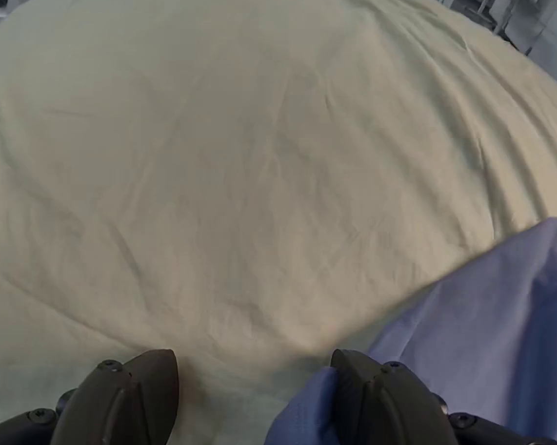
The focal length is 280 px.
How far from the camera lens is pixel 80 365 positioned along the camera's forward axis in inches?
3.25

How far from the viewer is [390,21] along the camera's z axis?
269 millimetres

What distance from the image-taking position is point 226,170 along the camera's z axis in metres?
0.132

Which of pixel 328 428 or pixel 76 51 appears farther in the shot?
pixel 76 51

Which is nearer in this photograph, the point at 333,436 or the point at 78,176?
the point at 333,436

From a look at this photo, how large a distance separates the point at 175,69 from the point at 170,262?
0.468ft

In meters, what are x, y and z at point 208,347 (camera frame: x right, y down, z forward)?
(-0.026, 0.047, 0.095)

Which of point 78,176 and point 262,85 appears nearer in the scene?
point 78,176

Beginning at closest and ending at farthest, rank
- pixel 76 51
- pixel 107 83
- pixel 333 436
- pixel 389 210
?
pixel 333 436, pixel 389 210, pixel 107 83, pixel 76 51

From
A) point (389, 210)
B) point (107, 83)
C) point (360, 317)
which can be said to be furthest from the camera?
point (107, 83)

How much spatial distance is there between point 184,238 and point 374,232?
0.086 m

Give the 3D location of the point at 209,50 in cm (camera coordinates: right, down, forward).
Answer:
(-5.1, -13.3, 18.3)

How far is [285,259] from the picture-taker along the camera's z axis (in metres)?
0.114

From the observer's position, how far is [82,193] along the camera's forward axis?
11.7 centimetres

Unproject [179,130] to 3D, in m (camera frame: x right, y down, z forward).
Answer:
(-0.054, -0.051, 0.141)

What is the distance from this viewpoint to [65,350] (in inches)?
3.29

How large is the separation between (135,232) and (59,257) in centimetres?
4.1

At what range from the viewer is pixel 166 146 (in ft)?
0.443

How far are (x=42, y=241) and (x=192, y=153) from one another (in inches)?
3.55

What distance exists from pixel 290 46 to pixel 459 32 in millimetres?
360

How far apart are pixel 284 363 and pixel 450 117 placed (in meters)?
0.209

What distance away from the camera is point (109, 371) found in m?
0.069

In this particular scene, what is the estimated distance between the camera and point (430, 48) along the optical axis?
248mm
